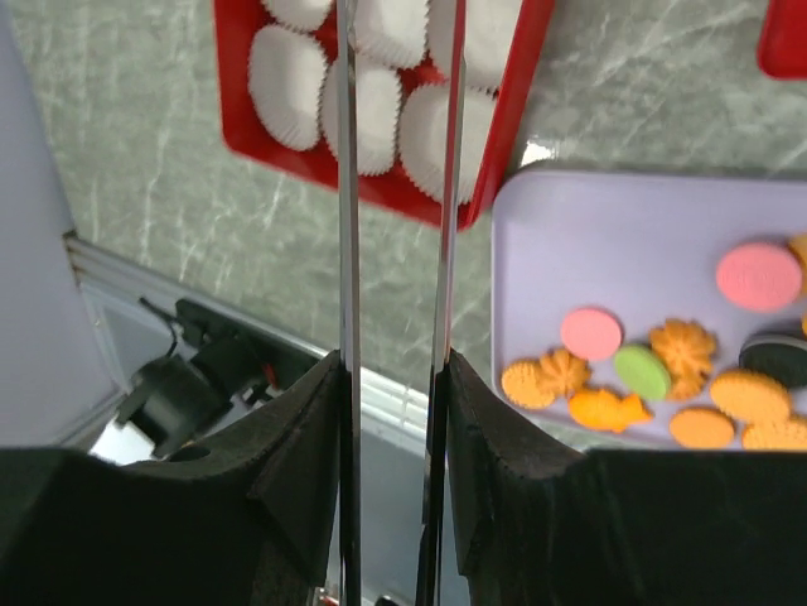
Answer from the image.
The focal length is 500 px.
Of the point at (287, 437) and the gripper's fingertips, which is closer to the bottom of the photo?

The point at (287, 437).

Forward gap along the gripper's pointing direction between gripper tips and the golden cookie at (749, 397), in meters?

0.082 m.

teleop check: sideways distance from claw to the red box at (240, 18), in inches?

4.5 in left.

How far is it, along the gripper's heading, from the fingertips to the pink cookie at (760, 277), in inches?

4.8 in.

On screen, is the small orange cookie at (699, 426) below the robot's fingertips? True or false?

True.

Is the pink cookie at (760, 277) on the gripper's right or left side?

Right.

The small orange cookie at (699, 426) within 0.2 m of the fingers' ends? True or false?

False.

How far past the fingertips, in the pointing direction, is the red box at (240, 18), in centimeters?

27.6 cm.

